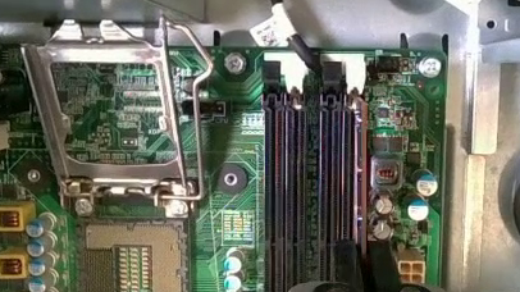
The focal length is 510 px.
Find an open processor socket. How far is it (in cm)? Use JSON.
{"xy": [128, 259], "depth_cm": 19.4}
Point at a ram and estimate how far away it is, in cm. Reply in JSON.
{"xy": [361, 191], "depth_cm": 18.3}
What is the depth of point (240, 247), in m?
0.195
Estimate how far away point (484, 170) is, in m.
0.208
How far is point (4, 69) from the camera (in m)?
0.185
